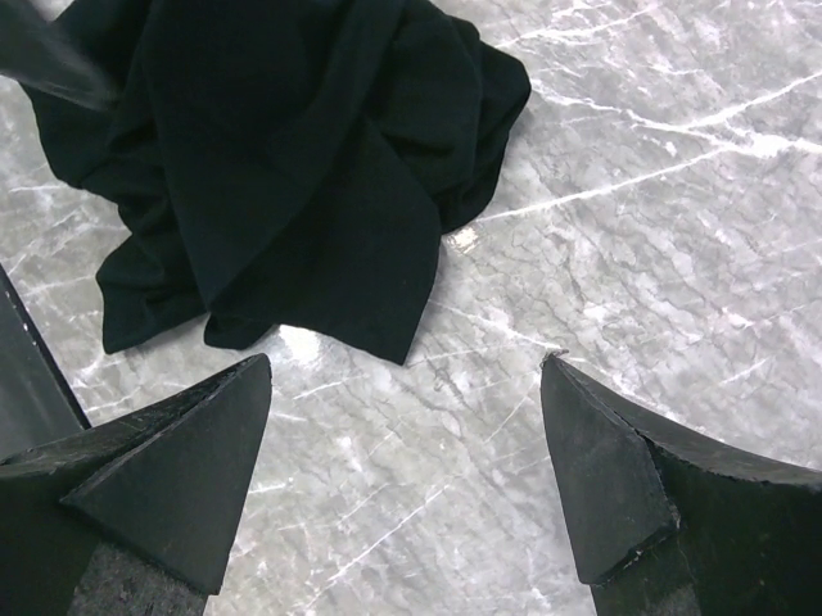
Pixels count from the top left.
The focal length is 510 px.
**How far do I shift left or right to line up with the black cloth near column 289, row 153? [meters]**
I'd say 0.055m left.

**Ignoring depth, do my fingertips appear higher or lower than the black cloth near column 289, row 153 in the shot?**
The fingertips are lower in the shot.

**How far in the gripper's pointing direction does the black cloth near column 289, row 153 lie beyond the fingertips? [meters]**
Looks like 0.116m.

